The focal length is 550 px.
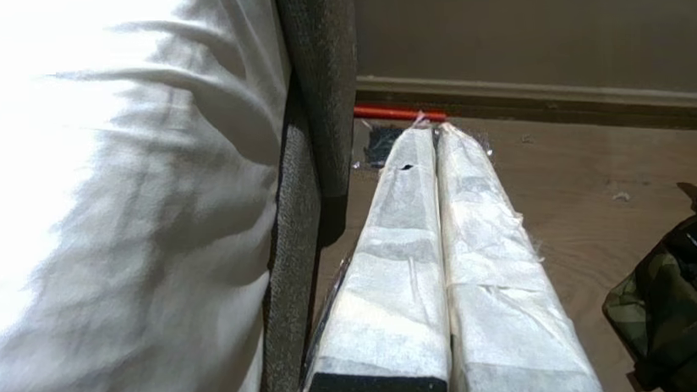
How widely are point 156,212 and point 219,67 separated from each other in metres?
0.11

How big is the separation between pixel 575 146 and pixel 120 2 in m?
0.79

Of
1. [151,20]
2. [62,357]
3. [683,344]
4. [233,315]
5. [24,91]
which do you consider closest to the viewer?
[62,357]

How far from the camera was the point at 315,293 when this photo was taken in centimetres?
77.6

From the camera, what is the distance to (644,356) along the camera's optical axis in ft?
2.28

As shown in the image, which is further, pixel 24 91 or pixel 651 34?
pixel 651 34

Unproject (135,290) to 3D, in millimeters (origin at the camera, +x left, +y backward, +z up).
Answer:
(88, -234, -39)

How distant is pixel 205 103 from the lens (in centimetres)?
30.5

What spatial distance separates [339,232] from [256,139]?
45.1cm

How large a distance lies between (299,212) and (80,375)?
1.186 feet

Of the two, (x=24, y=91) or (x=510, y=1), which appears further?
(x=510, y=1)

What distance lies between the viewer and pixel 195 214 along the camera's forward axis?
0.29 metres

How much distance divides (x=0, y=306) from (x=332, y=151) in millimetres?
466

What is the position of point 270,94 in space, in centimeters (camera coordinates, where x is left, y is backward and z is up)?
(6.4, -44.3, 8.2)

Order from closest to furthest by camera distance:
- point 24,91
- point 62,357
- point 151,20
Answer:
point 62,357, point 24,91, point 151,20

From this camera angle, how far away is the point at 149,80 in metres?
0.27

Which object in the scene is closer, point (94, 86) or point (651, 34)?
point (94, 86)

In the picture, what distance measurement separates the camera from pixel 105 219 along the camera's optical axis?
0.23 meters

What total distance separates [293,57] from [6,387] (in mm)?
379

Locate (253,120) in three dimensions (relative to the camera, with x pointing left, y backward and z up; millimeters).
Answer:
(66, -382, 53)

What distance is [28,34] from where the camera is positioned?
0.826ft

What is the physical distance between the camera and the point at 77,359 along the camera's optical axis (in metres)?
0.20

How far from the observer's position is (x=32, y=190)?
8.38 inches
